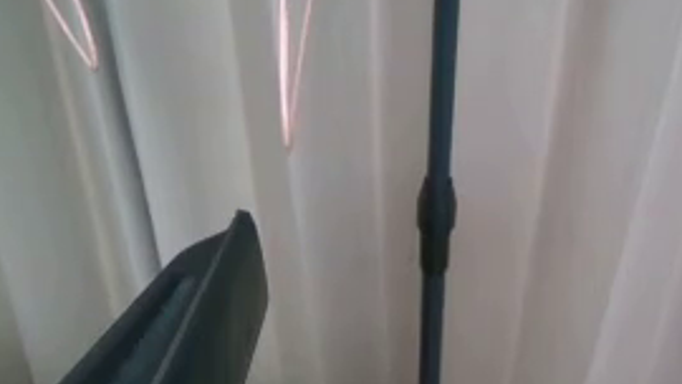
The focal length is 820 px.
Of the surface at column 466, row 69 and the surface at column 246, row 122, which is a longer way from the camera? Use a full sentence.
In this photo, of the surface at column 466, row 69 and the surface at column 246, row 122, the more distant one is the surface at column 246, row 122.
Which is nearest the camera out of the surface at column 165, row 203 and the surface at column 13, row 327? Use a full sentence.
In the depth comparison of the surface at column 165, row 203 and the surface at column 13, row 327, the closer one is the surface at column 165, row 203.
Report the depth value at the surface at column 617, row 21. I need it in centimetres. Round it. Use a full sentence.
Relative to the camera, the surface at column 617, row 21 sits at a depth of 85 centimetres.
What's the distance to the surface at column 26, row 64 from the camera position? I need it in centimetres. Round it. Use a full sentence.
The camera's distance to the surface at column 26, row 64 comes out to 109 centimetres.
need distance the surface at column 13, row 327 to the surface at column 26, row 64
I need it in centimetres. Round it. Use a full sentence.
The surface at column 13, row 327 and the surface at column 26, row 64 are 48 centimetres apart.
